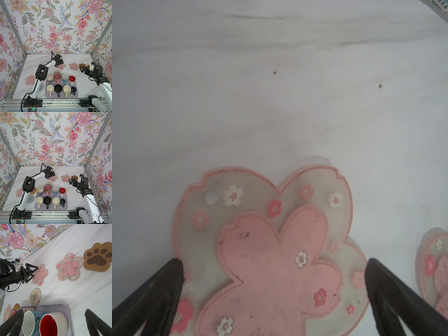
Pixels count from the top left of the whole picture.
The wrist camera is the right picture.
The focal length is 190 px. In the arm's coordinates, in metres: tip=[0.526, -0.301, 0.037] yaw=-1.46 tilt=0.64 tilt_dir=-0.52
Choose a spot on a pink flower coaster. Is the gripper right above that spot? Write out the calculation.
Pink flower coaster: at (269, 247)
Spot straight below the gripper: (256, 253)
Offset right in the image ≈ 0.008 m
Offset up in the image ≈ 0.002 m
Image right, in the arm's axes = (cos(yaw), sin(yaw)) = (cos(-1.46), sin(-1.46)) = (0.111, -0.994)
Image up, in the arm's axes = (-sin(yaw), cos(yaw)) = (0.994, 0.111)
Move = offset right * image right + offset up * image up = 0.008 * (0.111, -0.994) + 0.002 * (0.994, 0.111) = (0.003, -0.008) m
New position = tip + move = (0.526, -0.301) + (0.003, -0.008) = (0.529, -0.309) m
Distance to move = sqrt(0.003^2 + (-0.008)^2) = 0.009 m
Lined up (within 0.02 m)? 0.009 < 0.02, so yes
